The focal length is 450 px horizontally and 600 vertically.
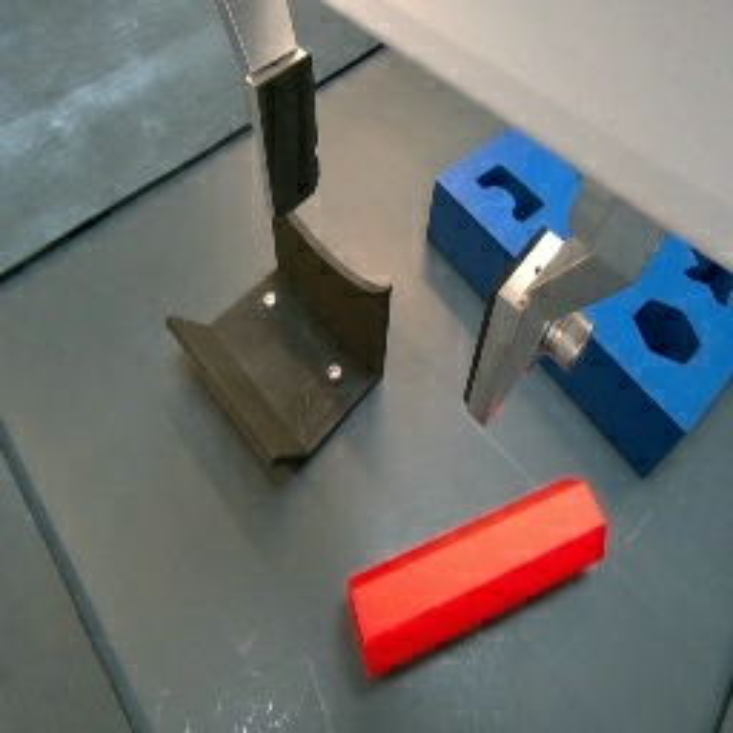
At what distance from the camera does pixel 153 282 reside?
382 mm

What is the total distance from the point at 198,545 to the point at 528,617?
207 mm

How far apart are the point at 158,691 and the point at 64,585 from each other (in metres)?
0.076

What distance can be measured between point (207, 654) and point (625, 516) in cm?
27.5

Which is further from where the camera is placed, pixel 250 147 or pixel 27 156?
pixel 250 147

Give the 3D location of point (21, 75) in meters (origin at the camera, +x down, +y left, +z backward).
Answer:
(-0.187, 0.289, -0.381)

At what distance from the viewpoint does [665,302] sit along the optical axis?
318 mm

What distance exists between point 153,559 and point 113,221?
25.6 centimetres

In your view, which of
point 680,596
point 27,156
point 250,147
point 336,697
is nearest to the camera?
point 336,697

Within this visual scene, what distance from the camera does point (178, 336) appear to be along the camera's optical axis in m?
0.311

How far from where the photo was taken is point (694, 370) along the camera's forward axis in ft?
0.956

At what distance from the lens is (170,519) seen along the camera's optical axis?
11.42 inches

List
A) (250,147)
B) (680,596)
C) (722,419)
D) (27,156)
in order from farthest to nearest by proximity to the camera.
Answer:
(250,147) → (27,156) → (722,419) → (680,596)

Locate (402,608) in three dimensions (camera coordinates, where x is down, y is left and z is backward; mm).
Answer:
(96, -23, -235)

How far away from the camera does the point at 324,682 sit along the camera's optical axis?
0.822 ft

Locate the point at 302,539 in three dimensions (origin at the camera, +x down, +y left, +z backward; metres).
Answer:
(0.084, 0.036, -0.287)

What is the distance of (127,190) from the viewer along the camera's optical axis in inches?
16.52

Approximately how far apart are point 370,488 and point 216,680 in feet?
0.412

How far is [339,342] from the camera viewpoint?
349mm

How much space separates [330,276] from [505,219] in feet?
0.477

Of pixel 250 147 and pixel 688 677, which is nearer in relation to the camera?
pixel 688 677

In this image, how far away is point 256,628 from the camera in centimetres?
26.3

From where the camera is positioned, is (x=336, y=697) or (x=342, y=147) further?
(x=342, y=147)
